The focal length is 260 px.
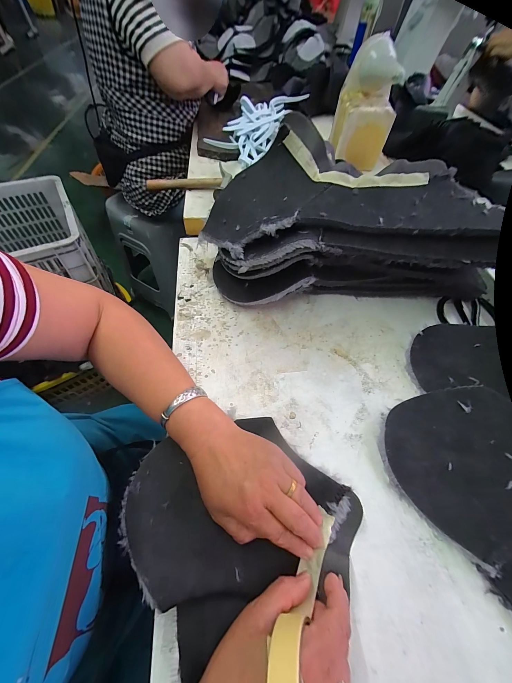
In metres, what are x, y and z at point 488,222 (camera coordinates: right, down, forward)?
(0.299, -0.153, 0.328)

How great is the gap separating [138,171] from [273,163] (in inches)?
23.59

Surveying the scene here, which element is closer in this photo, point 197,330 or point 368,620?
point 368,620

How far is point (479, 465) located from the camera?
11.44 inches

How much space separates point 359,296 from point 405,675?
44.1 centimetres

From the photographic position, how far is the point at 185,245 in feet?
1.687

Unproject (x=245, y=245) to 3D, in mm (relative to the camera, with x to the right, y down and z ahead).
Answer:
(-15, -138, 367)

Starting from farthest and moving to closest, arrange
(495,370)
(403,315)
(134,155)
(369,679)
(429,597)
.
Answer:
(134,155), (403,315), (495,370), (429,597), (369,679)

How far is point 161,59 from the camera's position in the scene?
1.998ft

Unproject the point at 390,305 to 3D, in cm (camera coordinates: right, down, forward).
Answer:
(23.8, -6.4, 45.3)

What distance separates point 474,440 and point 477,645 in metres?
0.183

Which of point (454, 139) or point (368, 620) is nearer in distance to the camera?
point (368, 620)

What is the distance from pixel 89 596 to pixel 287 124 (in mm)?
607

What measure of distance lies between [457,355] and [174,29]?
1.056 metres

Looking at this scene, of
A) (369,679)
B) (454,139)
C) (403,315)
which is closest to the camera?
(369,679)

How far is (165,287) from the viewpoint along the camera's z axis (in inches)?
44.42

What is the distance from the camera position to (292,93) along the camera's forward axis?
2.634 ft

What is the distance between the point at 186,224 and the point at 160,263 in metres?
0.566

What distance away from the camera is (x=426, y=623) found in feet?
0.777

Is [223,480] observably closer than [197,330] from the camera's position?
Yes

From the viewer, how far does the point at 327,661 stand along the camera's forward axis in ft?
0.582

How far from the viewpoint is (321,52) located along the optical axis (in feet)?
3.465

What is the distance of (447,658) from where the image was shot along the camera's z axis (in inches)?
8.93
